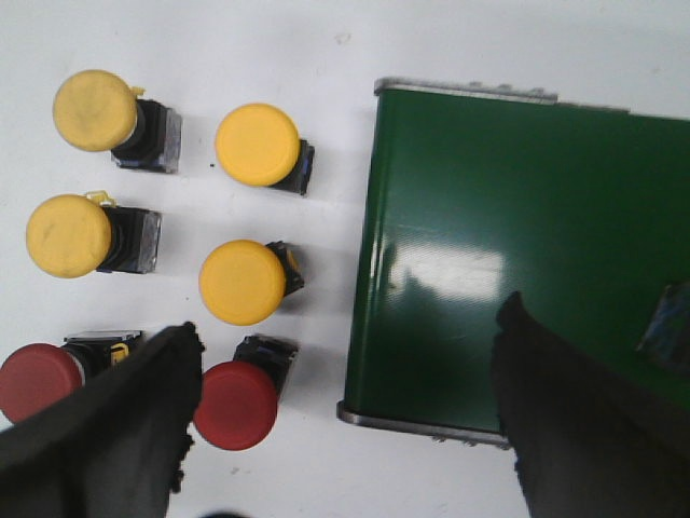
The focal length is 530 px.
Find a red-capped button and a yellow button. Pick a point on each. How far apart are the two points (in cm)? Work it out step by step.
Red-capped button: pixel (235, 414), depth ~ 23.3 cm
Yellow button: pixel (243, 274), depth ~ 23.5 cm
Offset in the image plane ~ 6.1 cm
Depth offset = 23.5 - 23.3 = 0.2 cm
Distance = sqrt(offset in the image plane**2 + depth offset**2) = sqrt(6.1**2 + 0.2**2) = 6.1 cm
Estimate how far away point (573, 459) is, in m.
0.087
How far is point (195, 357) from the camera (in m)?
0.118
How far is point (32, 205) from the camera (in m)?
0.316
